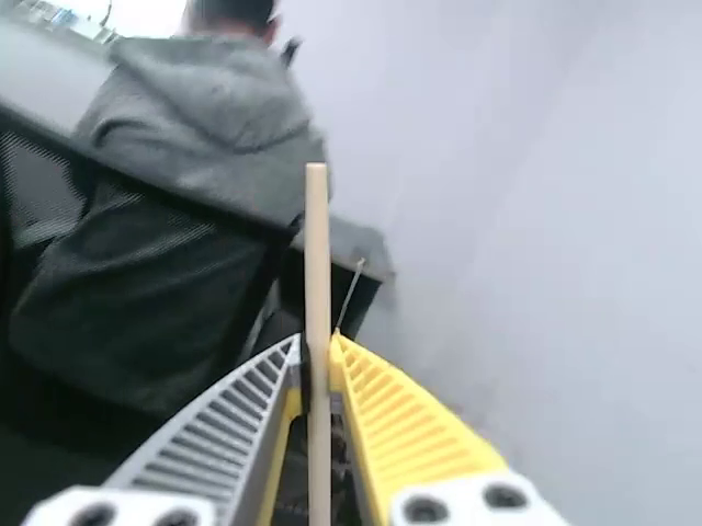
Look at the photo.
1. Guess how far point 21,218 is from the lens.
0.713 m.
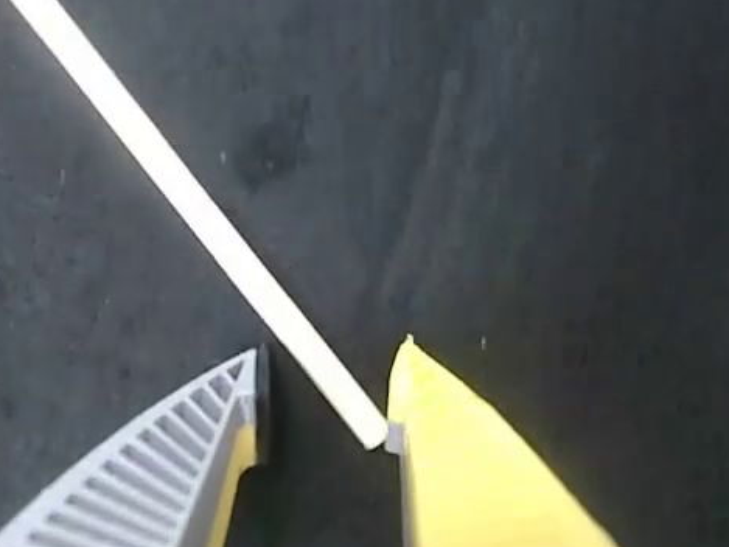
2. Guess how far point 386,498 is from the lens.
0.126 m.
